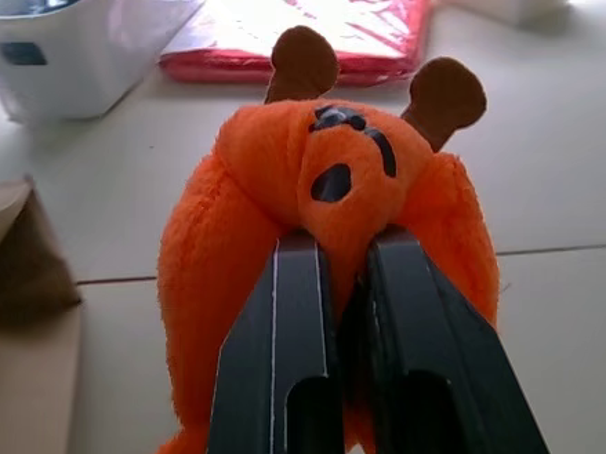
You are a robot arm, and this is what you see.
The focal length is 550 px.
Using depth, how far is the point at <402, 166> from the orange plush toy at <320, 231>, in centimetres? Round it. They're about 2 cm apart.
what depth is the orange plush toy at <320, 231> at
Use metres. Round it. Approximately 0.09 m.
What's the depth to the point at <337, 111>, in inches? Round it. Its depth is about 4 in.
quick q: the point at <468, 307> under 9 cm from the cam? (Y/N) Y
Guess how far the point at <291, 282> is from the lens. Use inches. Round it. 3 in, roughly.
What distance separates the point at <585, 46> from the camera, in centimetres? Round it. Roughly 45 cm from the viewpoint.
